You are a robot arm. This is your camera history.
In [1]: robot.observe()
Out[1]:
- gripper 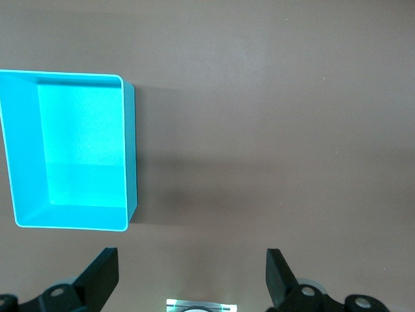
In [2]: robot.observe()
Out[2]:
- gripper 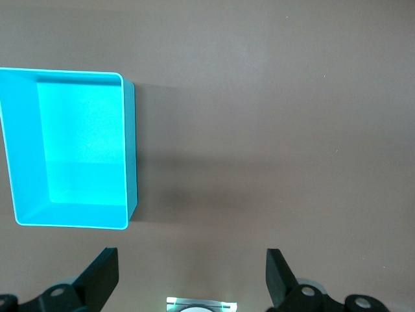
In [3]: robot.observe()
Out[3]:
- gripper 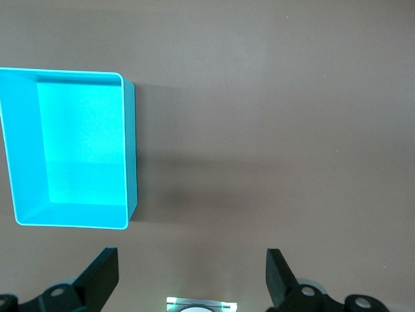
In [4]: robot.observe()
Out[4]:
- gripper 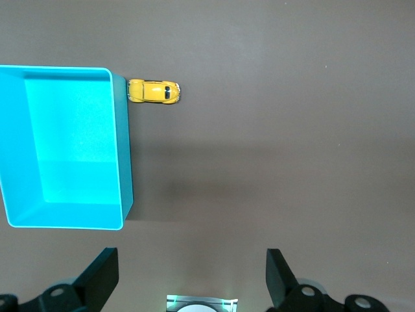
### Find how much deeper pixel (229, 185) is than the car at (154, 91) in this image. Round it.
9 centimeters

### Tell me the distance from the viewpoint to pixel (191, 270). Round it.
67 centimeters

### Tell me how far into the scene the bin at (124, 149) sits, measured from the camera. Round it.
53 centimeters

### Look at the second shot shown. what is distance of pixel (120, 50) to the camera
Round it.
55 centimeters

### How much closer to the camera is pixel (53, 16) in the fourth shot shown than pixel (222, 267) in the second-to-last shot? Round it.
17 centimeters

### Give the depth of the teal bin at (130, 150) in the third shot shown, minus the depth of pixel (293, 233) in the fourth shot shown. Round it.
-9 centimeters

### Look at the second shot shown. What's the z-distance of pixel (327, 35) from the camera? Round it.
54 centimeters

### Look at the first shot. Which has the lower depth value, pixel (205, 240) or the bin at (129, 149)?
the bin at (129, 149)

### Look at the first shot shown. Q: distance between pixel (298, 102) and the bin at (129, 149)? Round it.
39 centimeters

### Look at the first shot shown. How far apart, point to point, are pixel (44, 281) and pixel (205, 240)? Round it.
46 centimeters

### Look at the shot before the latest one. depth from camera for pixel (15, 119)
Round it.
51 centimeters

